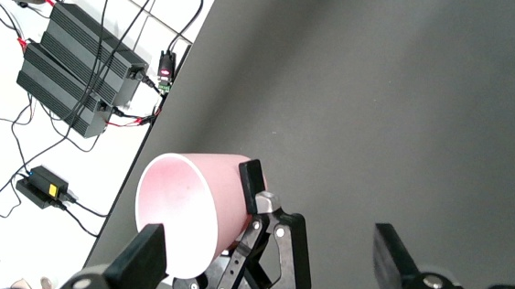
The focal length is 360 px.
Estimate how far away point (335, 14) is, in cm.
64.0
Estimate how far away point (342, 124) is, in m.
0.67
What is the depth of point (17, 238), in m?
1.06
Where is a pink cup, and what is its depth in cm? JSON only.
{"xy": [188, 192], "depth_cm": 27.0}
